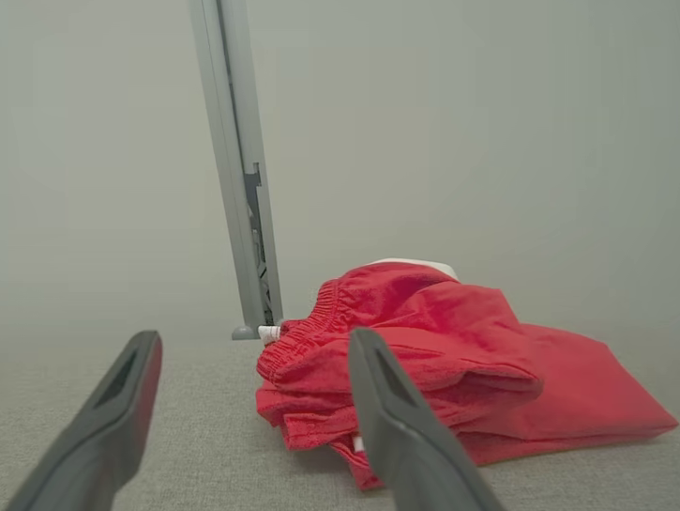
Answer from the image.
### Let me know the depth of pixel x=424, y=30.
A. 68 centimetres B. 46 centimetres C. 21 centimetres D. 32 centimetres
A

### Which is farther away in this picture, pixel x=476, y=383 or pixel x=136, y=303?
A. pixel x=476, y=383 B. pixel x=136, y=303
B

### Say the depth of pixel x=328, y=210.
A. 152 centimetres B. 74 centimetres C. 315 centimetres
B

